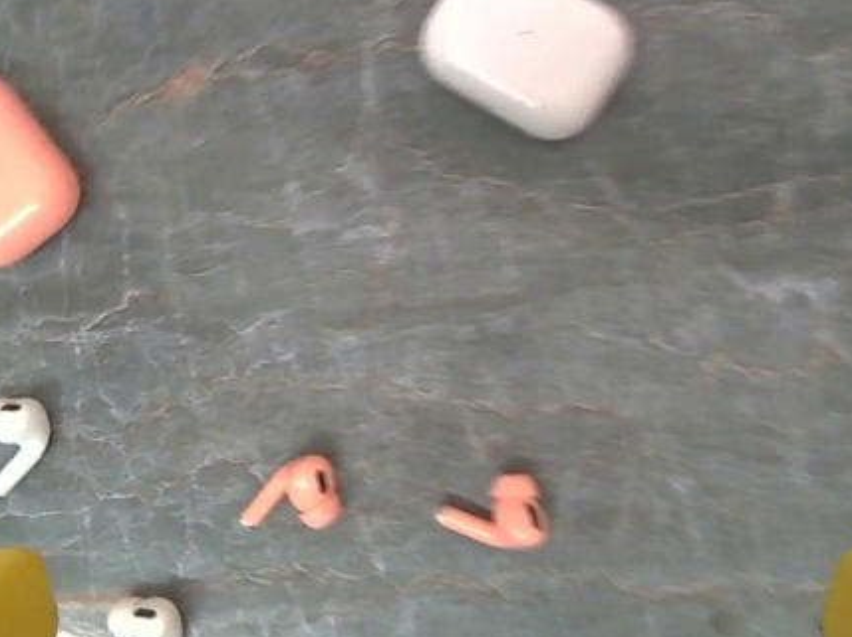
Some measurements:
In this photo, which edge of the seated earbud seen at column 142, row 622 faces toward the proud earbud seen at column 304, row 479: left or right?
right

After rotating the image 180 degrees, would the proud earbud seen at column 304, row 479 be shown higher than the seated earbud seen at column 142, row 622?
no

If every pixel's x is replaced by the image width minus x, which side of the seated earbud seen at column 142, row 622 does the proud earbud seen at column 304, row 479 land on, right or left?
left

